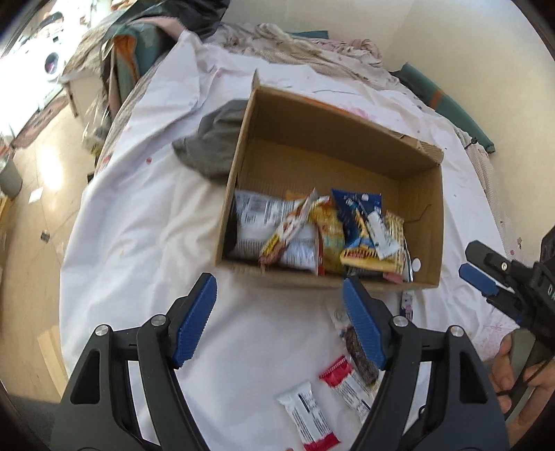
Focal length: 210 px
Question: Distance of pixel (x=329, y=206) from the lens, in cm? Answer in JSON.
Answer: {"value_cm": 27.7}

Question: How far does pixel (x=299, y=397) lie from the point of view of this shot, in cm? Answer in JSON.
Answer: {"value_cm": 18.3}

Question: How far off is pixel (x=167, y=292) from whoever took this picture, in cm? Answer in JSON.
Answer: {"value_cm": 20.8}

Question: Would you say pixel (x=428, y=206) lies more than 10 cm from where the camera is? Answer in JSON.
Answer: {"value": true}

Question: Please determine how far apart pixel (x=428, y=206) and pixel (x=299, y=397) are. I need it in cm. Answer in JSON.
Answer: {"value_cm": 31.2}

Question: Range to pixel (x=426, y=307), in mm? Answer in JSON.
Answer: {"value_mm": 279}

